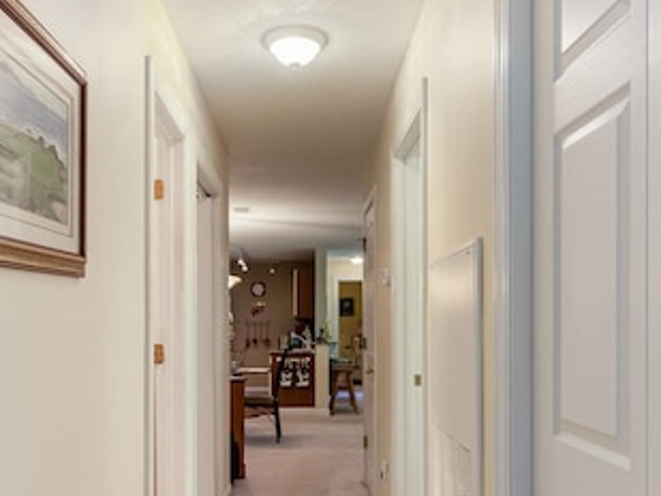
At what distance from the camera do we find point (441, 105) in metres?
2.43

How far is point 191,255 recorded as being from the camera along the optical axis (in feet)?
11.1

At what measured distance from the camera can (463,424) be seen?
1.96 metres

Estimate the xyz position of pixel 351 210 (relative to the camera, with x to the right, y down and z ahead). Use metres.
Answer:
(0.20, -0.36, 7.39)

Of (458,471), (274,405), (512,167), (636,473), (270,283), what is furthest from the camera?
(270,283)

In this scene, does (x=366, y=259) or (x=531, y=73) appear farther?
(x=366, y=259)

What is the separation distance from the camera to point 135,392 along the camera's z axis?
7.25ft

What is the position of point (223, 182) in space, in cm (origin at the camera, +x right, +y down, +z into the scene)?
(-70, -41, 478)

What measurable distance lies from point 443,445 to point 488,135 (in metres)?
1.02

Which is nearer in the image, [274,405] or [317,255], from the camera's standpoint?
[274,405]

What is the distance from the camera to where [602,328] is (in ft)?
3.96

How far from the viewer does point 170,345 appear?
3137 mm

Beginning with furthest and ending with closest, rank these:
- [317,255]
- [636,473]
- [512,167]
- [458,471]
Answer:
[317,255]
[458,471]
[512,167]
[636,473]

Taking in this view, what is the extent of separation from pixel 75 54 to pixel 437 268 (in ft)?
4.19

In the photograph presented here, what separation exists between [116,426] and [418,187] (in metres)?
2.12

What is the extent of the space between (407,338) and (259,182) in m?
2.75

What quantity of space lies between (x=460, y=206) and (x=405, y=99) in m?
1.29

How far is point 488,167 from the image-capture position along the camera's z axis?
1748 mm

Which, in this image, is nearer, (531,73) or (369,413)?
(531,73)

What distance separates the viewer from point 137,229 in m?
2.30

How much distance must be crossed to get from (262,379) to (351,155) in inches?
271

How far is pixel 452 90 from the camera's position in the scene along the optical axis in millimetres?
2250

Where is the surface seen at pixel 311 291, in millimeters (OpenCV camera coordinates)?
(-368, 820, 13318)
